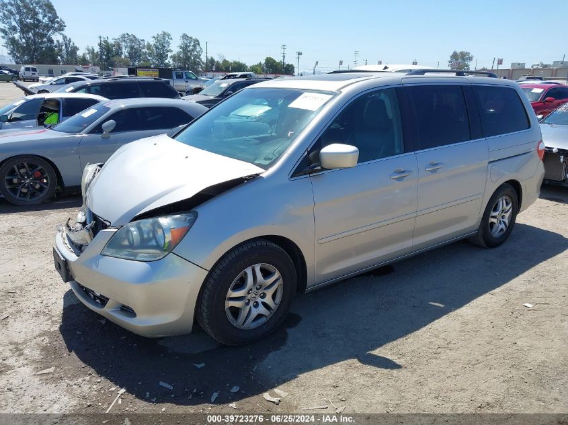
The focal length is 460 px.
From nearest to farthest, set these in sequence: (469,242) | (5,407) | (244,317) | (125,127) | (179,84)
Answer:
(5,407) < (244,317) < (469,242) < (125,127) < (179,84)

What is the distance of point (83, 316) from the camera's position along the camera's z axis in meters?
3.68

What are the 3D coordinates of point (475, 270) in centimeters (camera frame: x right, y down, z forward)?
(196, 59, 472)

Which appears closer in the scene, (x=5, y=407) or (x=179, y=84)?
(x=5, y=407)

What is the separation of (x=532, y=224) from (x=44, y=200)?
7070 mm

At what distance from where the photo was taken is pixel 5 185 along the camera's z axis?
265 inches

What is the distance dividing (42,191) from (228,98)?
3.95m

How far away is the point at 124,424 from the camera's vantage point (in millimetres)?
2559

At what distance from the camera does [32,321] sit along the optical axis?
3.59 m

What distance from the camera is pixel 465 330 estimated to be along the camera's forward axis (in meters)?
3.59

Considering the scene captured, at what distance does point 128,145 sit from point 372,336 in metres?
2.92

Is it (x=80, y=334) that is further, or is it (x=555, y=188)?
(x=555, y=188)

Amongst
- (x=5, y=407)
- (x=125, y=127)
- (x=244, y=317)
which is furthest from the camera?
(x=125, y=127)

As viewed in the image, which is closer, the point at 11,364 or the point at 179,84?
the point at 11,364

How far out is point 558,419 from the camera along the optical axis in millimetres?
2695

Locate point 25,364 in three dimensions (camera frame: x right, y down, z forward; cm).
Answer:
(-173, 101, 308)

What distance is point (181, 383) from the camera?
2914 mm

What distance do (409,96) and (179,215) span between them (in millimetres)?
2404

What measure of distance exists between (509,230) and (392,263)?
1834 millimetres

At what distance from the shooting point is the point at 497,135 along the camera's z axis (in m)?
4.89

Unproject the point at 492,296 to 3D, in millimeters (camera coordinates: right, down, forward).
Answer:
(1885, 760, 4172)

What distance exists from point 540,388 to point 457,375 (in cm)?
51

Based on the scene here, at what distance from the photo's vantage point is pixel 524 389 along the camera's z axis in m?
2.94
